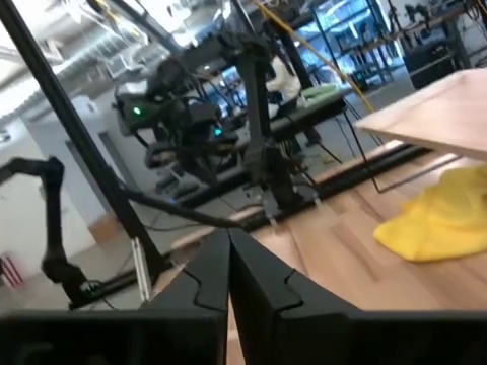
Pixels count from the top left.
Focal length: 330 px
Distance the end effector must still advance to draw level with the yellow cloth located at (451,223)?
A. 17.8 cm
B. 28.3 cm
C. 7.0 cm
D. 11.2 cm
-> B
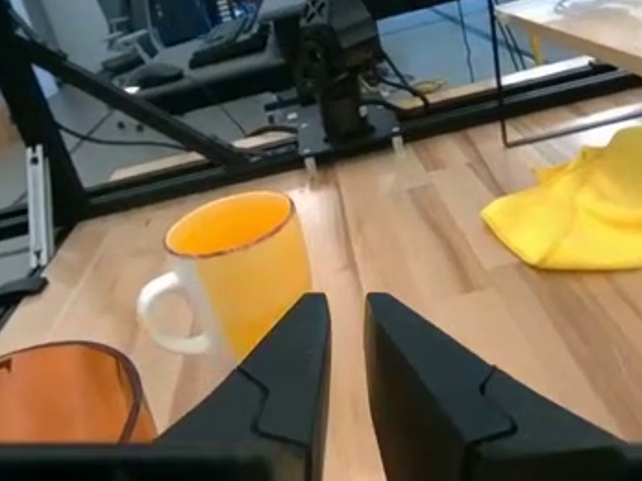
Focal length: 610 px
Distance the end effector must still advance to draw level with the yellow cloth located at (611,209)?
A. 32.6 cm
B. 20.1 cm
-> A
